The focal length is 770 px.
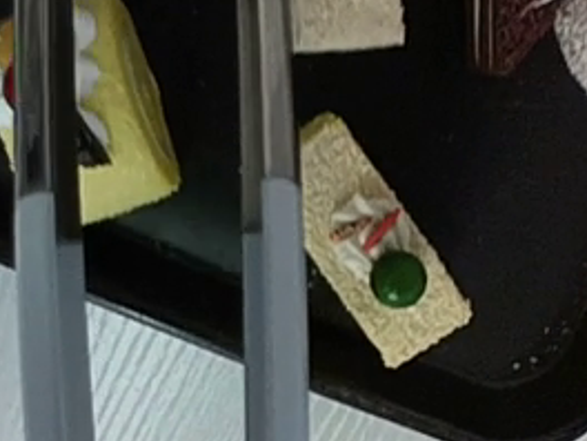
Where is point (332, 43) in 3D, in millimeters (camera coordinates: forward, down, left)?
(186, -43, -10)

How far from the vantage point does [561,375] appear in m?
0.239

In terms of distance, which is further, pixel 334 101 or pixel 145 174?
pixel 334 101

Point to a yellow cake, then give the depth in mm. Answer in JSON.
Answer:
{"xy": [116, 123], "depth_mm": 170}

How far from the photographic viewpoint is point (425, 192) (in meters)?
0.228

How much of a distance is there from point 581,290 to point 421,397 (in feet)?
0.215

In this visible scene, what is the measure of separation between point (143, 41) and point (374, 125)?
7.1 centimetres

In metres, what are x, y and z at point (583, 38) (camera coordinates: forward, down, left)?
(0.209, -0.052, -0.085)

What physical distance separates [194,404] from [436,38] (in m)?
0.135

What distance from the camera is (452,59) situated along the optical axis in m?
0.221

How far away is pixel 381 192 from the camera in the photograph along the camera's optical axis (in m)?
0.193

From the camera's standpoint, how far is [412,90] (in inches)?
8.74

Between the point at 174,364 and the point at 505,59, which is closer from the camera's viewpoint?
the point at 505,59

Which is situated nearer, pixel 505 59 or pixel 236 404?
pixel 505 59

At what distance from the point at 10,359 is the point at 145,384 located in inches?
1.76

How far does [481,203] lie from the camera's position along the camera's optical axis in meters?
0.231

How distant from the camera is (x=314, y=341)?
225mm

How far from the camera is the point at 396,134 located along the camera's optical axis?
0.224 metres
